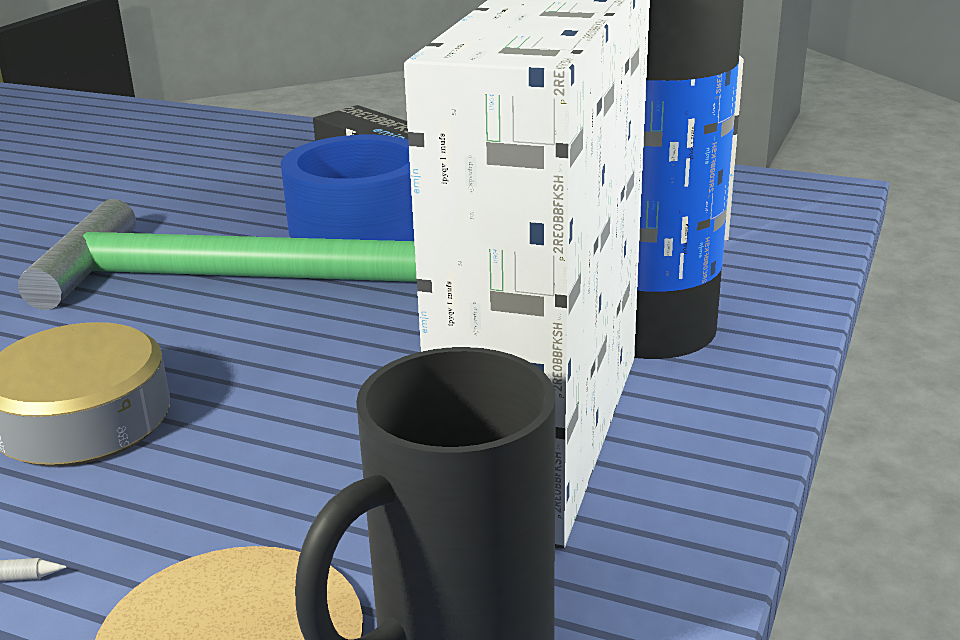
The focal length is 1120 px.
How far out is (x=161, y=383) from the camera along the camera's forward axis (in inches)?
21.36

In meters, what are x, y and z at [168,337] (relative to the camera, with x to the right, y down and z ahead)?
(-0.175, 0.010, 0.629)

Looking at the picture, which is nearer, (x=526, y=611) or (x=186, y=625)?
(x=526, y=611)

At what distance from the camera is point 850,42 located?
3621mm

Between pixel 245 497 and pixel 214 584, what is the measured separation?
0.062 m

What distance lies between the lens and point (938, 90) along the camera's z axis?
10.861ft

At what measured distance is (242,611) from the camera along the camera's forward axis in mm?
425

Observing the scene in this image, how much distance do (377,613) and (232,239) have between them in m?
0.347

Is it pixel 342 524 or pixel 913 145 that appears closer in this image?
pixel 342 524

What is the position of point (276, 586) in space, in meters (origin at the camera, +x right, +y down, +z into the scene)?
(-0.079, 0.104, 0.437)

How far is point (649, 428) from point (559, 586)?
0.121m

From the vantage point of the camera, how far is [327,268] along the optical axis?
67.4cm

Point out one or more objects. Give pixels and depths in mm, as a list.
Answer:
- mug [447, 503]: 346 mm
- box [535, 202]: 390 mm

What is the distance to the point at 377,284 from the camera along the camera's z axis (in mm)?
682

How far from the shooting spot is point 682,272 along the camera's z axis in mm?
571

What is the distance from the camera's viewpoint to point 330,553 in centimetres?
34.0

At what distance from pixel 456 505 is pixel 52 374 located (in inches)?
10.47

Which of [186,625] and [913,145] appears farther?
[913,145]
